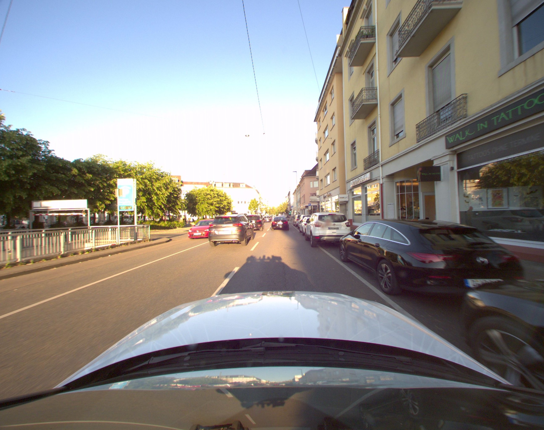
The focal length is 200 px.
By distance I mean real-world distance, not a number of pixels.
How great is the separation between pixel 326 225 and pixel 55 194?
21.3m

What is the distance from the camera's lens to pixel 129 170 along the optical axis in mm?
22305

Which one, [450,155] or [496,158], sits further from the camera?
[450,155]

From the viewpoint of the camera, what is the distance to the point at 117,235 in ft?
36.1

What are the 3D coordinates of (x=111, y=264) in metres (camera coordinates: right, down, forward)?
(-5.89, 1.77, 7.29)

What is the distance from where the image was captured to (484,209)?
7.53m

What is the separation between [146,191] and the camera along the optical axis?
23.4 metres

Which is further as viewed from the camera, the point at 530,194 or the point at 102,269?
the point at 530,194

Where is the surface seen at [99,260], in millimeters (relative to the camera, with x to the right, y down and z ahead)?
(-6957, 1832, 8028)

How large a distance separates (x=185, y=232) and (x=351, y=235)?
66.5ft

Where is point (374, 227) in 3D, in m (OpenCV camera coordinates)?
(2.39, 0.33, 4.94)

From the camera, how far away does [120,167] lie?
67.3 feet

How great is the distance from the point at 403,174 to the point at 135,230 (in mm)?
16343

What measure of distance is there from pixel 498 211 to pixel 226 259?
9880 mm

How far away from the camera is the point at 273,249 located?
363 inches

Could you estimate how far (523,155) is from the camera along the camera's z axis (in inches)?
221

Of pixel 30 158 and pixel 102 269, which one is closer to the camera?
pixel 102 269

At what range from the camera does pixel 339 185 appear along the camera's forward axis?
2202 cm

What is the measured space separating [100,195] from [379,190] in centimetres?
2347

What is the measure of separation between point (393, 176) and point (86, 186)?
23.9 m

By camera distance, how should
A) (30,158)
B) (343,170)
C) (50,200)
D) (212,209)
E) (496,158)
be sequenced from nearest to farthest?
(496,158), (30,158), (50,200), (343,170), (212,209)

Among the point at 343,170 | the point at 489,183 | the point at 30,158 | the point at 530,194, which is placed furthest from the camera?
the point at 343,170

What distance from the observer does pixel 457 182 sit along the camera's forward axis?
7.72m
